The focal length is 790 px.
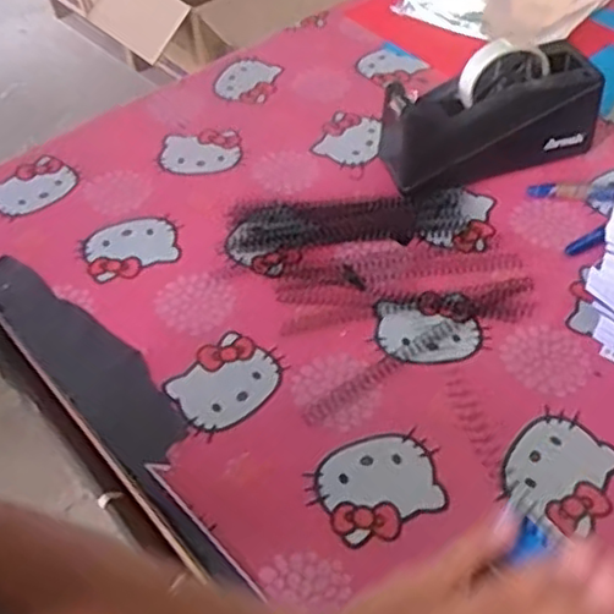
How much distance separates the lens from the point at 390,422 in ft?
1.907

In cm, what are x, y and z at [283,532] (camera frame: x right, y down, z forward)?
(-1.4, 14.5, 53.9)

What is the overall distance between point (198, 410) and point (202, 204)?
23.3cm

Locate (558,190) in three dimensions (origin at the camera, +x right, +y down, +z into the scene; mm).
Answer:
(237, -110, 717)

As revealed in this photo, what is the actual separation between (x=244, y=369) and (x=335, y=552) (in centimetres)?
16.4

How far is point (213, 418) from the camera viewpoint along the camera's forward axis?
60.1 centimetres

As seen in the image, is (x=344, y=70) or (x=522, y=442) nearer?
(x=522, y=442)

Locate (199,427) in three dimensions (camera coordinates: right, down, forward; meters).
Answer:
(-0.076, 0.086, 0.598)

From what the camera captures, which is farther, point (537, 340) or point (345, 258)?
point (345, 258)

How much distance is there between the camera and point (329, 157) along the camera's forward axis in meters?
0.796

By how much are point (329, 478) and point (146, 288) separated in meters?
0.244

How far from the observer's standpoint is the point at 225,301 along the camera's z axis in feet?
2.205

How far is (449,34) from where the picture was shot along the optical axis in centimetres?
99.6

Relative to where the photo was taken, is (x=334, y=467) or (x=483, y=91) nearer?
(x=334, y=467)

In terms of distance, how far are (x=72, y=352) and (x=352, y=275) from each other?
232 millimetres

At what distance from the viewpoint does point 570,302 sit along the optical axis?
637mm

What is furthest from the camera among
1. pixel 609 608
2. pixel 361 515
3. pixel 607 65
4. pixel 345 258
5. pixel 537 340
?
pixel 607 65

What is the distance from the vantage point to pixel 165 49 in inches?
82.49

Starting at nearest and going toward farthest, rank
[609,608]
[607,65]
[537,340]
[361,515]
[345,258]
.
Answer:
[609,608] < [361,515] < [537,340] < [345,258] < [607,65]

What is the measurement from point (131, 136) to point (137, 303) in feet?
0.765

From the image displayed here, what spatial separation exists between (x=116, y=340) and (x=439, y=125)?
332 mm

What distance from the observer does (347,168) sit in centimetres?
78.2

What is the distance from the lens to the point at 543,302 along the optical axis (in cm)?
63.9
